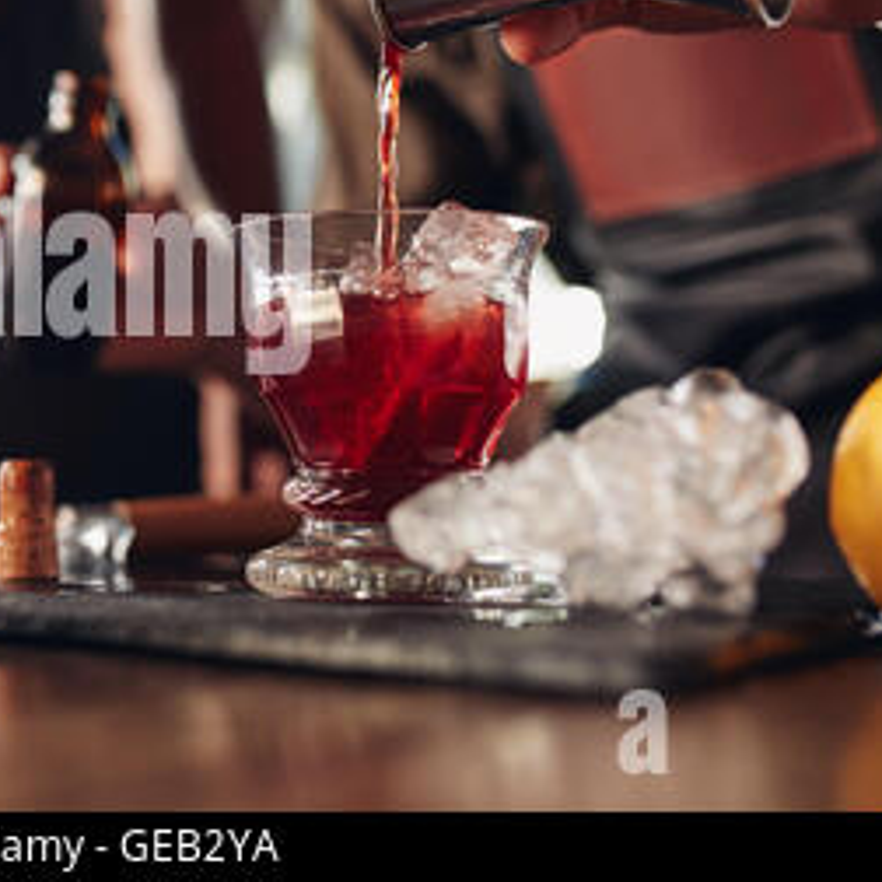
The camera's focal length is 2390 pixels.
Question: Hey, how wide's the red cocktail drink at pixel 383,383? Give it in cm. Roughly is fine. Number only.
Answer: 7

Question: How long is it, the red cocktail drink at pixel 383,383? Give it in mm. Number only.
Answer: 104

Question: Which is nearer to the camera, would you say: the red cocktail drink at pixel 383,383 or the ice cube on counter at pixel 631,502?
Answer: ice cube on counter

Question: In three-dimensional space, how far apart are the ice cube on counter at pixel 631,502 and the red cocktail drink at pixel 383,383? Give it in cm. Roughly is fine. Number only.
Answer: 13

